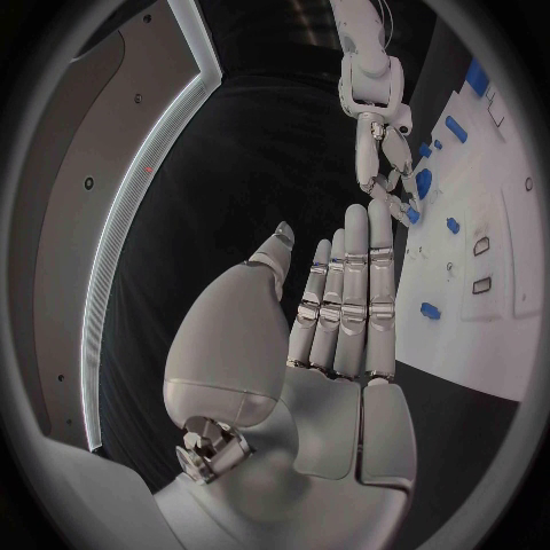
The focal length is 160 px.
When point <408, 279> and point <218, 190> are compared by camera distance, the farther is point <218, 190>.
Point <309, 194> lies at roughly 628 mm from the camera.
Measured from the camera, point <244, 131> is 760 mm away.
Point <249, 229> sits 665 mm from the camera.
